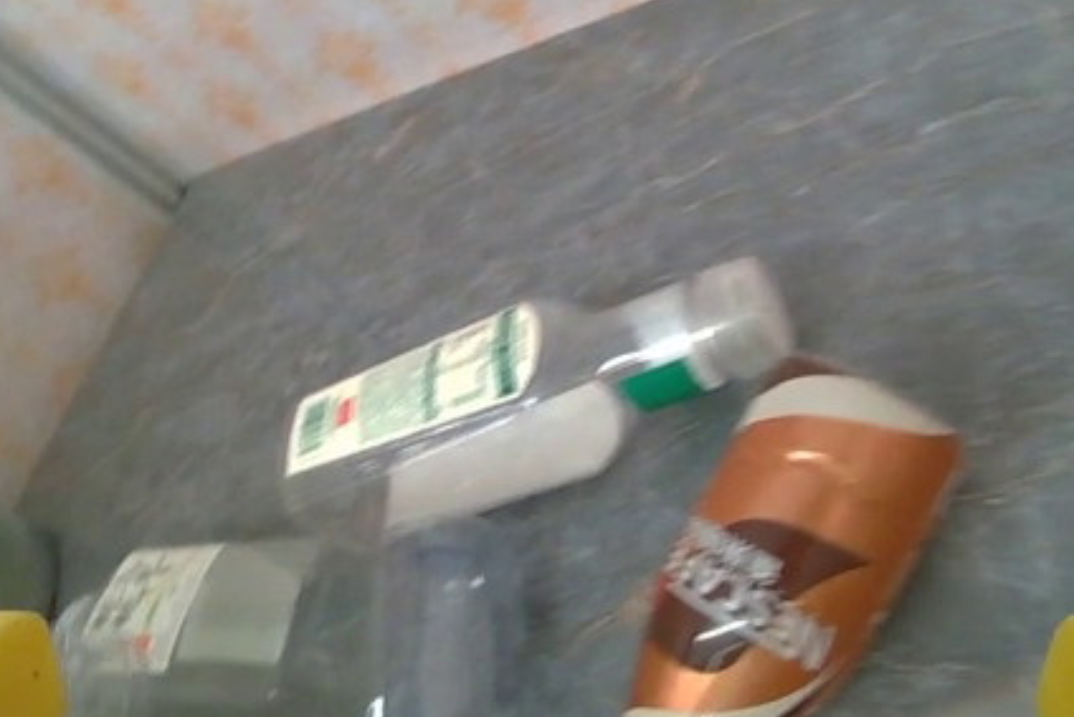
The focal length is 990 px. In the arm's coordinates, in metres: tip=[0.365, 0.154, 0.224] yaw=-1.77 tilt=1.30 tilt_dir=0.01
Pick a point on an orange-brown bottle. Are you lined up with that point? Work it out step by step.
Orange-brown bottle: at (778, 601)
Where the gripper would land if it went straight down: below the picture
Gap right in the picture ~ -0.040 m
Gap up in the picture ~ 0.080 m
Picture right, in the arm's axes = (cos(yaw), sin(yaw)) = (cos(-1.77), sin(-1.77)) = (-0.198, -0.980)
Picture up, in the arm's axes = (-sin(yaw), cos(yaw)) = (0.980, -0.198)
Move = gap right * picture right + gap up * picture up = -0.040 * (-0.198, -0.980) + 0.080 * (0.980, -0.198) = (0.086, 0.023) m
New position = tip + move = (0.365, 0.154) + (0.086, 0.023) = (0.451, 0.177) m
Length of the move = sqrt(0.086**2 + 0.023**2) = 0.089 m
Lined up (within 0.02 m)? 0.089 >= 0.02, so no
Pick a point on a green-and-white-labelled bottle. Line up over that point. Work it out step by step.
Green-and-white-labelled bottle: at (462, 411)
Where the gripper would land if it went straight down: below the picture
Gap right in the picture ~ -0.139 m
Gap up in the picture ~ 0.176 m
Picture right, in the arm's axes = (cos(yaw), sin(yaw)) = (cos(-1.77), sin(-1.77)) = (-0.198, -0.980)
Picture up, in the arm's axes = (-sin(yaw), cos(yaw)) = (0.980, -0.198)
Move = gap right * picture right + gap up * picture up = -0.139 * (-0.198, -0.980) + 0.176 * (0.980, -0.198) = (0.200, 0.101) m
New position = tip + move = (0.365, 0.154) + (0.200, 0.101) = (0.565, 0.255) m
Length of the move = sqrt(0.200**2 + 0.101**2) = 0.224 m
Already lined up (within 0.02 m)? 0.224 >= 0.02, so no
